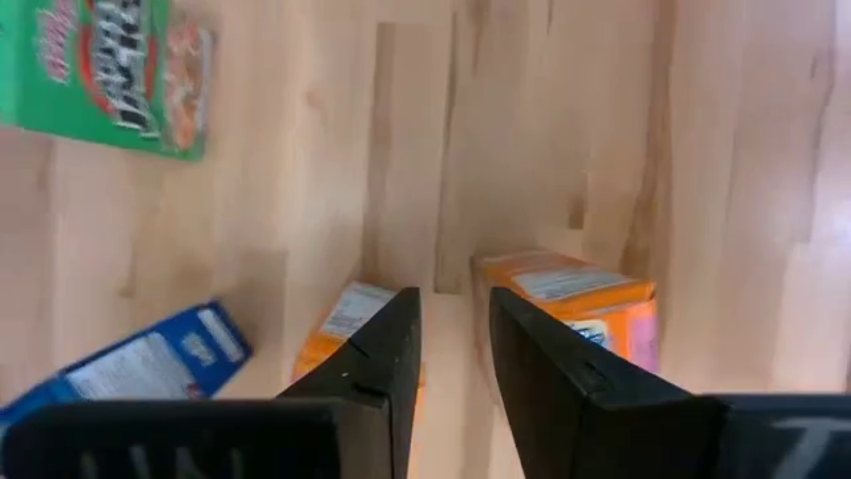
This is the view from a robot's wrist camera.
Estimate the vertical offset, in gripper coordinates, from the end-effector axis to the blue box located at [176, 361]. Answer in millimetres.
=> Down by 62 millimetres
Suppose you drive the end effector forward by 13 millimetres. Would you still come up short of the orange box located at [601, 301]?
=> Yep
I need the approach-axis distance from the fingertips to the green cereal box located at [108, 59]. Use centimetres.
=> Approximately 8.3 centimetres
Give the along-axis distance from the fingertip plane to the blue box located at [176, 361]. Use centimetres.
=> Approximately 6.2 centimetres
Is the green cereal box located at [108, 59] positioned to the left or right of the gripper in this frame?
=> Left
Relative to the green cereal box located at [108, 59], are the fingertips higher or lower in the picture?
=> Lower
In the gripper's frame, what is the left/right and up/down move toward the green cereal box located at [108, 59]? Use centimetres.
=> Left by 13.2 centimetres, up by 6.2 centimetres
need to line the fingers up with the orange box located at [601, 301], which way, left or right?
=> Right
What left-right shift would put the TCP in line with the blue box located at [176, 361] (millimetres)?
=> Left by 120 millimetres
